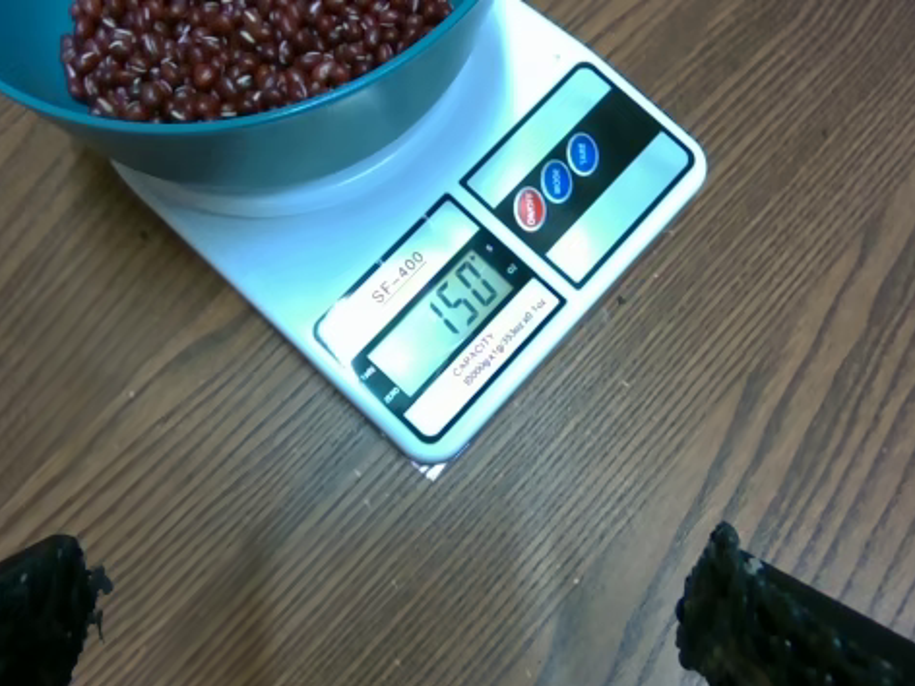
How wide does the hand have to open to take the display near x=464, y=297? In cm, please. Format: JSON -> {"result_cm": 2.1}
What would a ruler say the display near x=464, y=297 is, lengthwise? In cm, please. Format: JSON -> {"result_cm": 5.1}
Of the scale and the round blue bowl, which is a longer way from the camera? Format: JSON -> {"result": "scale"}
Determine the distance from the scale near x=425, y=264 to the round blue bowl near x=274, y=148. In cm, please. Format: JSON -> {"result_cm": 7.5}
